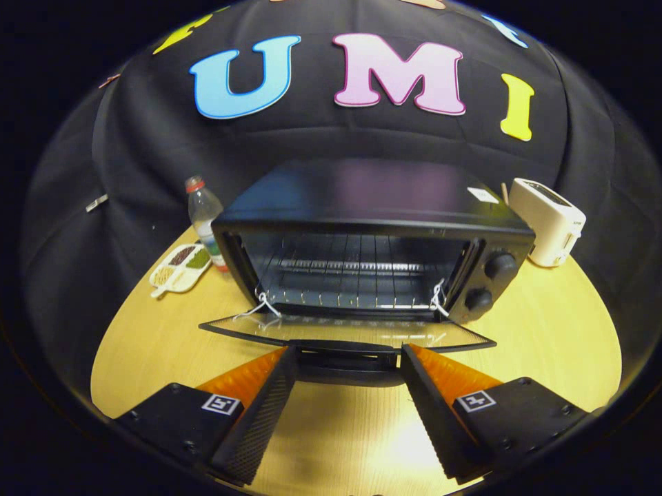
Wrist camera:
[INFO] the spot at (445, 115) depth (from camera): 0.47 metres
[INFO] estimated depth of the spot at (465, 356): 0.22 metres
[INFO] closer one (the spot at (445, 222), the spot at (499, 344)): The spot at (445, 222)
[INFO] the spot at (254, 162) behind the spot at (506, 269) (depth): 0.45 metres
[INFO] the spot at (385, 94) distance to camera: 0.45 metres
[INFO] est. distance the spot at (254, 162) to the spot at (499, 344): 0.78 metres
[INFO] the spot at (385, 94) ↔ the spot at (445, 222) distance: 0.55 metres
